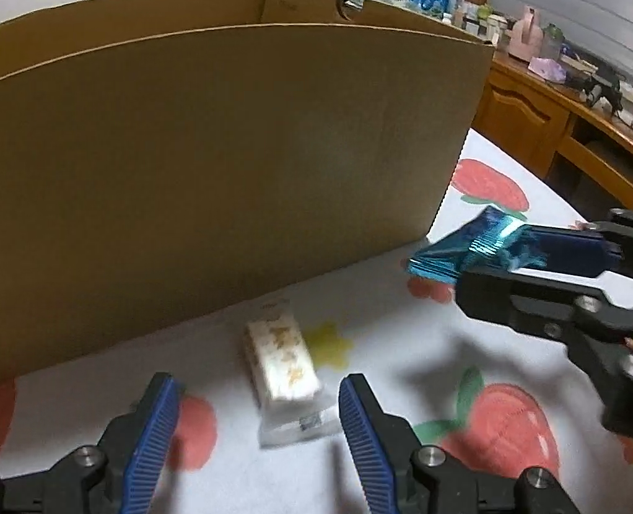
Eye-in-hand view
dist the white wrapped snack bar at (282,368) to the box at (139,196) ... 80 millimetres.
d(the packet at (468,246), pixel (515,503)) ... 87 millimetres.
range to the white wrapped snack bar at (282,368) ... 137 millimetres.
